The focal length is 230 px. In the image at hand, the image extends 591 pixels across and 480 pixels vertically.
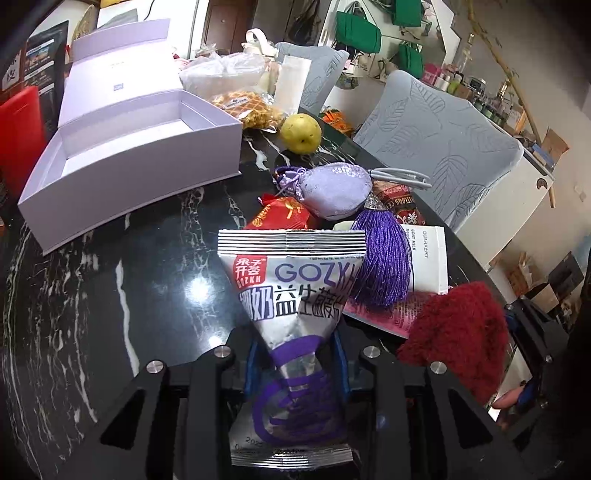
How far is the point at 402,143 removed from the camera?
50.4 cm

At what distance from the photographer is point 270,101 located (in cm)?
30.4

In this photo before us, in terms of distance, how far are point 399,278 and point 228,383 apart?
0.366ft

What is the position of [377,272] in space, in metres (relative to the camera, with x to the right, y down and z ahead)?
(0.050, 0.014, 0.131)

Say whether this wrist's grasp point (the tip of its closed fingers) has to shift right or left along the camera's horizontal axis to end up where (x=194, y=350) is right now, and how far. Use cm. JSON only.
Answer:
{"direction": "left", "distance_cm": 5.5}

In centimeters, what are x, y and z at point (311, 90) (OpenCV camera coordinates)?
(5.5, -48.9, 57.1)

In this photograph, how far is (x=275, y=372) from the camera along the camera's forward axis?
72 mm

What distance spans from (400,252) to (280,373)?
0.343 feet

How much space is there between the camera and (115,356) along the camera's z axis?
0.090 m

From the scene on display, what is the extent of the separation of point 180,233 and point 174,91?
28.4cm

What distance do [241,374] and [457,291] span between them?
0.124 m

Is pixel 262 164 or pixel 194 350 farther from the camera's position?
pixel 262 164

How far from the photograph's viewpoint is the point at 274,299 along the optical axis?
78 millimetres

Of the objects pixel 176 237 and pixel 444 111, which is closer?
pixel 176 237

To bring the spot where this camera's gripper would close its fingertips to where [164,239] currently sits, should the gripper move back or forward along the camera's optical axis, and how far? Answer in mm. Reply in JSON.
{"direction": "forward", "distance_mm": 22}

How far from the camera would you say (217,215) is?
180 millimetres

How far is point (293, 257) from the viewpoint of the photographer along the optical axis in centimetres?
8.5

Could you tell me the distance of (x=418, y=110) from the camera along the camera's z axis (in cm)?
46.1

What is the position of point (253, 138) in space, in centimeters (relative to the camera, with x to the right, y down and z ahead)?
(-5.8, -15.9, 29.3)

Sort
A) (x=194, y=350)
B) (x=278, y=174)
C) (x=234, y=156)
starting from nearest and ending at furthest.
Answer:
(x=194, y=350), (x=234, y=156), (x=278, y=174)

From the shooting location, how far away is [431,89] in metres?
0.438

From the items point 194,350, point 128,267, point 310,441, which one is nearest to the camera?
point 310,441

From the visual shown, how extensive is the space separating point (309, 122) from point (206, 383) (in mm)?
275

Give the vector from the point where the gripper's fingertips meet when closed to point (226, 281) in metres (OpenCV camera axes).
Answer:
(-0.044, -0.014, 0.012)

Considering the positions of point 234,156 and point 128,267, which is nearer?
point 128,267

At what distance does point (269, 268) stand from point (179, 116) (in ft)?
1.180

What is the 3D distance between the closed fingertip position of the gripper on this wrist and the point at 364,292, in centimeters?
4.6
